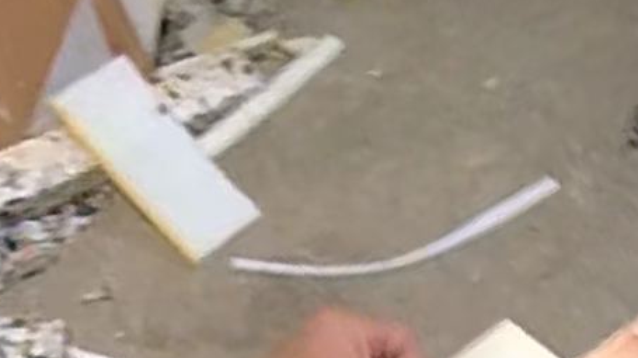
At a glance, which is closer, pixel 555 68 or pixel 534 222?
pixel 534 222

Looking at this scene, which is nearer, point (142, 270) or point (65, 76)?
point (142, 270)

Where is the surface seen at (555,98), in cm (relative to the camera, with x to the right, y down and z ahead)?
(25.7, -8.7, 107.3)

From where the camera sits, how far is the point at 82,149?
1.026 m

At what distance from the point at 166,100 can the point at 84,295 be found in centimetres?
23.3

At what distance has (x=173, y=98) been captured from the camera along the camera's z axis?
1.073 meters

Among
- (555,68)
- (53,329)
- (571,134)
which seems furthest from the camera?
(555,68)

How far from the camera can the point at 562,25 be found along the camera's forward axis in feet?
3.911

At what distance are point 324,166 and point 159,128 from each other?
175mm

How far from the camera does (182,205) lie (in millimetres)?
1018

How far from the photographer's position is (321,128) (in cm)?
107.7

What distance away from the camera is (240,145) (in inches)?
41.95

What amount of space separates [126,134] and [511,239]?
0.402 metres

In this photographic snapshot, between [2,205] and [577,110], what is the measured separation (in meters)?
0.596

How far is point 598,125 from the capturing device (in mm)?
1026

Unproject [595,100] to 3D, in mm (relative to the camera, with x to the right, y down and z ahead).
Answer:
(298, -85, 1066)

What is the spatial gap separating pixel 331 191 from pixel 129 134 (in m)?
0.214

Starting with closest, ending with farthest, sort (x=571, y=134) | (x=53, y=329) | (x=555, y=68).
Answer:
(x=53, y=329) < (x=571, y=134) < (x=555, y=68)

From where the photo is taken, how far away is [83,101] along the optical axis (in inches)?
40.72

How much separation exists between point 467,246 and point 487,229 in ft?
0.090

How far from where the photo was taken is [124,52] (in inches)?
43.95

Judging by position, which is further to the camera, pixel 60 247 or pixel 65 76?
pixel 65 76

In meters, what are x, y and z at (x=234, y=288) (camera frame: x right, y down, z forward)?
(-0.077, 0.101, 0.930)
